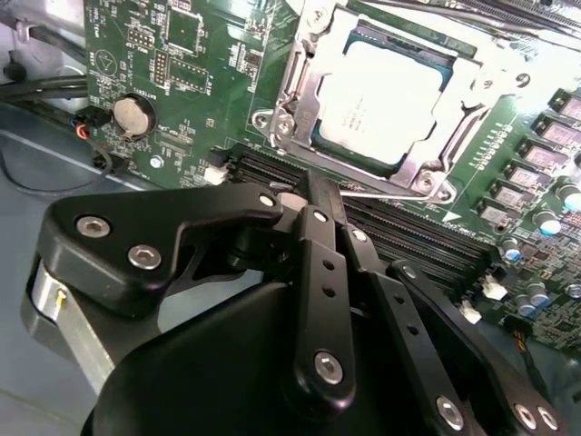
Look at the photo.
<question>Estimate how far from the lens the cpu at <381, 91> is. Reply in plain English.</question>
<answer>The distance from the camera to the cpu at <381, 91> comes out to 6 inches.</answer>
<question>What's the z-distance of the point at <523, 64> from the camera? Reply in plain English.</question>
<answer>The estimated depth of the point at <523, 64> from the camera is 5 inches.</answer>
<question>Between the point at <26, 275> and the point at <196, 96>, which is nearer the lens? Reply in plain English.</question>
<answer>For the point at <196, 96> versus the point at <26, 275>, closer to the camera is the point at <26, 275>.</answer>
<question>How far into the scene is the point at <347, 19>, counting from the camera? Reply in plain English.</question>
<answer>The camera sees the point at <347, 19> at a depth of 5 inches.</answer>
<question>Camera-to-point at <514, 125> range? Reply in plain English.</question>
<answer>The depth of the point at <514, 125> is 6 inches.</answer>
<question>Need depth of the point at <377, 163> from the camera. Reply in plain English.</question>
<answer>The point at <377, 163> appears at a camera distance of 7 inches.</answer>
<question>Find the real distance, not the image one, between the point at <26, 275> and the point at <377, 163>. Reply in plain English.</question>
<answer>The Euclidean distance from the point at <26, 275> to the point at <377, 163> measures 6 inches.</answer>
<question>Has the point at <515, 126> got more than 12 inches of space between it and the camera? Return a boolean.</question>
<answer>False</answer>
